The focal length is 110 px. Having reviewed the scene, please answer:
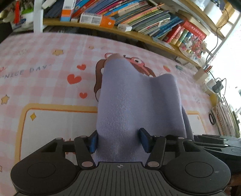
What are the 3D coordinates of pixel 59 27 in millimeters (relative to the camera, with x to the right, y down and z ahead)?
(-291, -364, 383)

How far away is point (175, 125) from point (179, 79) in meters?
0.322

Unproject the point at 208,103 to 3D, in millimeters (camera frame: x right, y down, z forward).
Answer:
(423, 0, 421)

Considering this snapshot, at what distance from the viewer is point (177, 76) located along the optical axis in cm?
42.2

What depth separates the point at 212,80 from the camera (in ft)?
1.424

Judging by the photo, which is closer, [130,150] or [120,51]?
[130,150]

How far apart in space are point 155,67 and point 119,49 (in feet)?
0.495

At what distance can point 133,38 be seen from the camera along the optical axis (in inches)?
17.18

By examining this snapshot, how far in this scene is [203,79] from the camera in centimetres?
48.5

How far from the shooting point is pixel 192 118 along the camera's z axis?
0.307 m

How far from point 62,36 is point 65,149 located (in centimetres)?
42.5

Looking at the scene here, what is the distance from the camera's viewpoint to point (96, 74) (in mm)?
270

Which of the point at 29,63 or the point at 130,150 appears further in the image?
the point at 29,63

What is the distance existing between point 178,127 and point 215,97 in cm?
49.1

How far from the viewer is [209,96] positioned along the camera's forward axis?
0.474m

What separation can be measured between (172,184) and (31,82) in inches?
11.40

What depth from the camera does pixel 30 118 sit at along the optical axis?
157 millimetres

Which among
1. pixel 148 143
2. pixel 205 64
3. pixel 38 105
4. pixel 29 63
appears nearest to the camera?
pixel 148 143

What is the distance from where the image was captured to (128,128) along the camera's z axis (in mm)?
132

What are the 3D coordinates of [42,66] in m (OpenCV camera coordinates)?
(-0.200, -0.097, 0.227)

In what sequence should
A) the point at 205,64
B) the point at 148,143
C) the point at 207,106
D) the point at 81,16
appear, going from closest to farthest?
the point at 148,143
the point at 81,16
the point at 207,106
the point at 205,64

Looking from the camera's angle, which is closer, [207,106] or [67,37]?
[67,37]

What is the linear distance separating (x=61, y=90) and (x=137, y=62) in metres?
0.264
